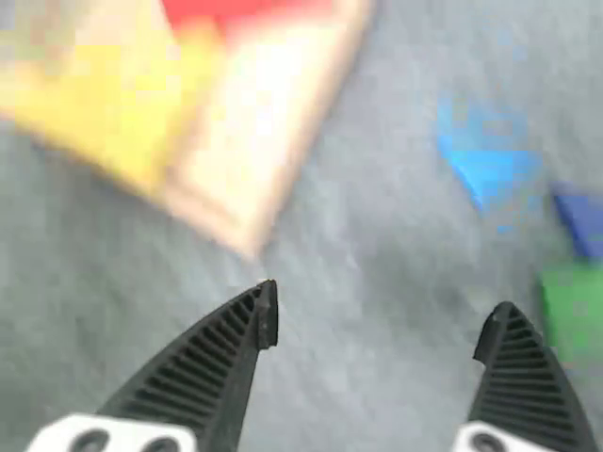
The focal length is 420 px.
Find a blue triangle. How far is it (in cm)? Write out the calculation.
Position in the image: (580, 209)
Opposite edges: (578, 191), (578, 253)
Size in the image = 253 - 191 = 62 px
True size ≈ 2.9 cm
Depth = focal length × true size / size in the image = 420 × 2.9 / 62 = 19.6 cm
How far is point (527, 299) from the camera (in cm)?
19.7
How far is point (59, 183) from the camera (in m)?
0.18
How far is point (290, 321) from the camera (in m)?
0.19
